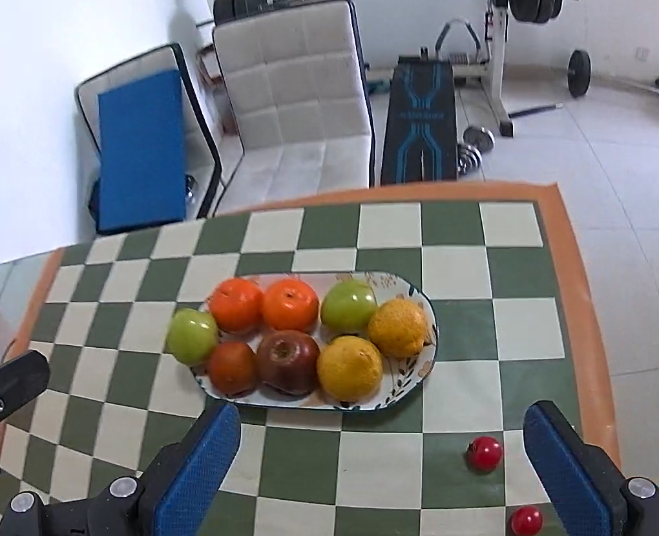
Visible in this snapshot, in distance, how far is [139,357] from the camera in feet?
1.56

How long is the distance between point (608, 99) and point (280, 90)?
196.5cm

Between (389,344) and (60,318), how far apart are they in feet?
1.79

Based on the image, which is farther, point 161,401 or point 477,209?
point 477,209

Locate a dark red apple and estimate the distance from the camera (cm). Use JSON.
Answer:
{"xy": [288, 361], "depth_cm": 36.3}

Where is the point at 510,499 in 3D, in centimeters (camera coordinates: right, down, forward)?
(16.2, 21.4, 29.6)

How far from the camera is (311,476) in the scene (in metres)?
0.35

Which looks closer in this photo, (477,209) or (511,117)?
(477,209)

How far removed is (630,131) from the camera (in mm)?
1580

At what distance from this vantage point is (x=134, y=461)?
1.289 ft

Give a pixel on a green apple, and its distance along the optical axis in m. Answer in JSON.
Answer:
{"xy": [192, 333], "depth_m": 0.392}

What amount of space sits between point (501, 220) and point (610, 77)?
2.26m

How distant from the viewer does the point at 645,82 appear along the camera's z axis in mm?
1728

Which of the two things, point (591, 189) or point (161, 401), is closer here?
point (161, 401)

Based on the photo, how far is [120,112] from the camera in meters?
1.00

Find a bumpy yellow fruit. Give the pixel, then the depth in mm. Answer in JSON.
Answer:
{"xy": [396, 328], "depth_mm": 360}

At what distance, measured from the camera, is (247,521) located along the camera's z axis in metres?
0.34

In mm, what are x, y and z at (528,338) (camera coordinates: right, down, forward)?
(212, 74, 385)

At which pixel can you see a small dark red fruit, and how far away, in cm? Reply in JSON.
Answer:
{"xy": [231, 368], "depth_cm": 37.5}

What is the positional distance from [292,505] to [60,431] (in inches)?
14.21

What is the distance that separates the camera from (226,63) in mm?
1000
